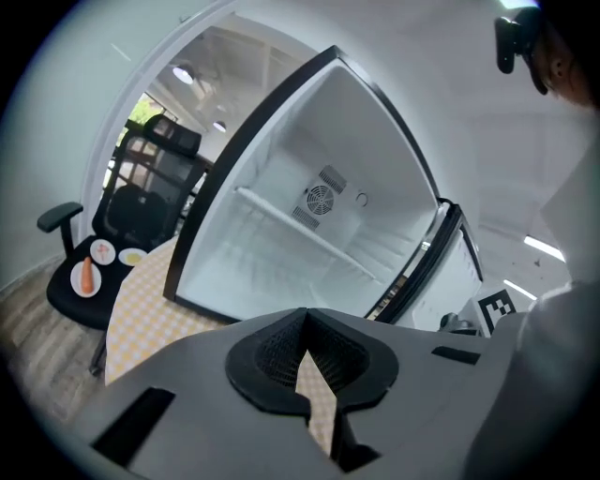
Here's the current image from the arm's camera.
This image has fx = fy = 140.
Operator: Let me know the depth of pixel (359, 186). Measure in mm.
Robot: The camera is 415 millimeters from pixel (359, 186).
Operator: Is pixel (220, 285) or pixel (185, 211) the nearer one?
Robot: Going with pixel (220, 285).
Operator: Quick one: how much further out is pixel (262, 280) than pixel (377, 127) (mm)?
Robot: Just about 140 millimeters.
Operator: Please report how much more distance separates the camera from pixel (312, 241) than from pixel (221, 190). Measure in mm.
Robot: Around 292 millimeters, I think.
Operator: How far apart, point to point, are pixel (312, 241) and pixel (377, 127) (mm)?
Robot: Best guess: 331 millimeters.
